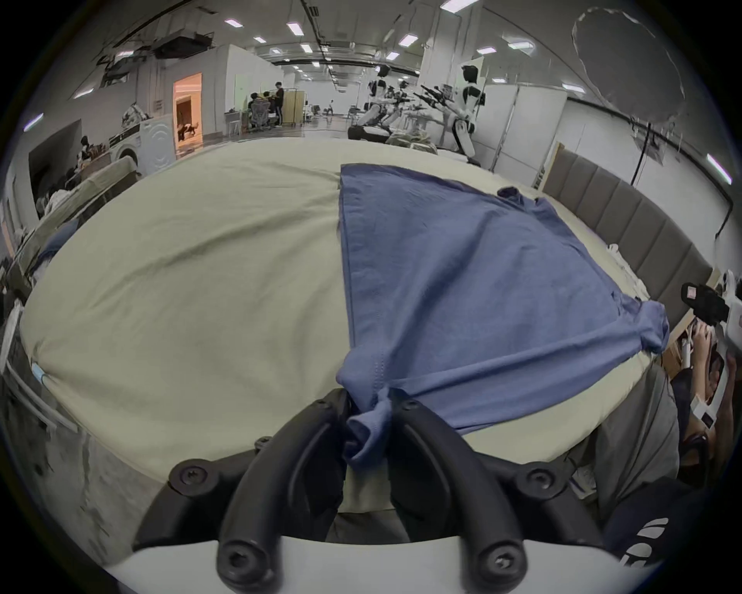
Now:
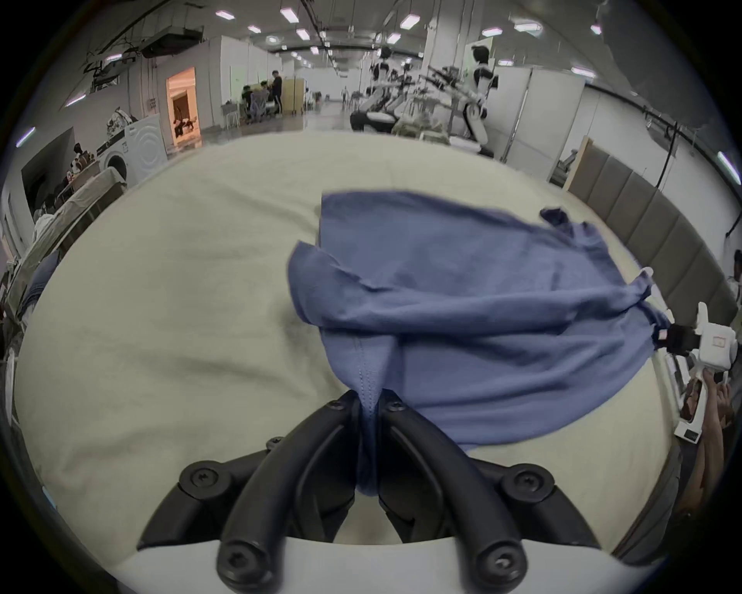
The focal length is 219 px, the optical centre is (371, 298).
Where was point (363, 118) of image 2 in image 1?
[360, 132]
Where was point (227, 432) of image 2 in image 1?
[295, 232]
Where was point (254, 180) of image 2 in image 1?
[287, 161]
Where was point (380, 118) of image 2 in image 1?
[375, 132]
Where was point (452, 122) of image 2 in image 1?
[444, 137]
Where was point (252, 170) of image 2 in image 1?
[284, 157]
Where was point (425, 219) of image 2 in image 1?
[401, 181]
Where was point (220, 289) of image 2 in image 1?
[285, 196]
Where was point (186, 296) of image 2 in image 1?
[262, 199]
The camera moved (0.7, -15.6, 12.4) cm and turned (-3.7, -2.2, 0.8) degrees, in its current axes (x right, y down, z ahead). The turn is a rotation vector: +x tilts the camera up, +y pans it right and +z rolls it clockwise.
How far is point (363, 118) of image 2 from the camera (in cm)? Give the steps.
Same point in image 1: (360, 132)
Lens distortion: too large to triangulate
Estimated depth: about 266.7 cm
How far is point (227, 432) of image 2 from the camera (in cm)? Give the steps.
Same point in image 1: (295, 232)
Lens distortion: too large to triangulate
Estimated depth: about 8.9 cm
